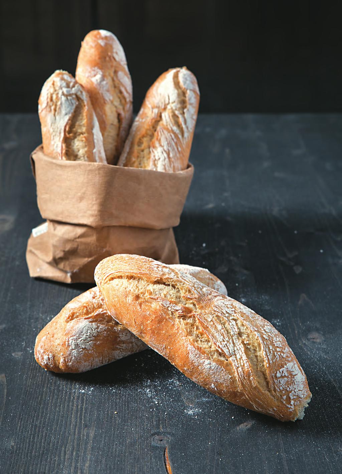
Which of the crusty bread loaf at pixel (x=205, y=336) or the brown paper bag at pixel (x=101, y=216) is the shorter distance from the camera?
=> The crusty bread loaf is the nearer one.
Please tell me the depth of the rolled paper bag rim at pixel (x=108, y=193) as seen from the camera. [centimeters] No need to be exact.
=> Close to 91 centimeters.
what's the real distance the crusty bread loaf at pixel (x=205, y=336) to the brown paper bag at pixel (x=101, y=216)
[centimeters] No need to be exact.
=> About 22 centimeters apart.
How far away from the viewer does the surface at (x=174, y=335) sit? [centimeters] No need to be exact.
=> Somewhere near 77 centimeters.
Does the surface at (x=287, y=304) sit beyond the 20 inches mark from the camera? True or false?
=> true
